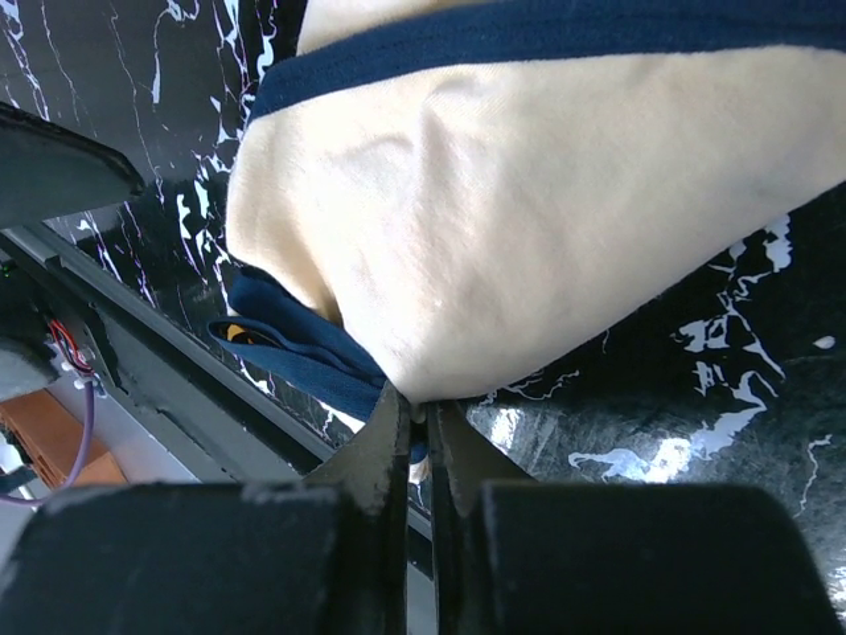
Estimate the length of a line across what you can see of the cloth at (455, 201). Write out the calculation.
Actual span ≈ 11.1 cm
Edge pixels: (229, 201), (807, 201)
Span in the image = 807 - 229 = 578 px
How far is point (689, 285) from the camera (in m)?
0.09
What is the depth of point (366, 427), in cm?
10.5
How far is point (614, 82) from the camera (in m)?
0.07
